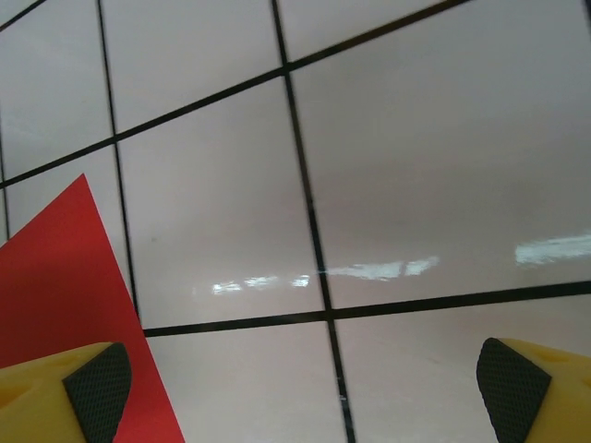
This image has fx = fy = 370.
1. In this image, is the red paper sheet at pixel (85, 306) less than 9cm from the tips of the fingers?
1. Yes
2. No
2. No
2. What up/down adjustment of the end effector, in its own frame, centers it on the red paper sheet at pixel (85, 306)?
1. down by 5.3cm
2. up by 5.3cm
1. down by 5.3cm
